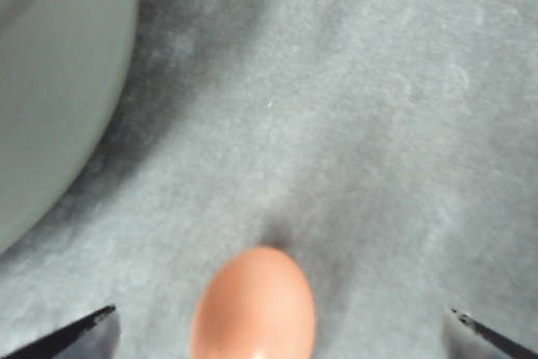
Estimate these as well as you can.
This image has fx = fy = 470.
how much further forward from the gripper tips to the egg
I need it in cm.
1.3

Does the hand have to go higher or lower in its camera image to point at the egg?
down

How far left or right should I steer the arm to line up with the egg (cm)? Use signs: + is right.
-1.2

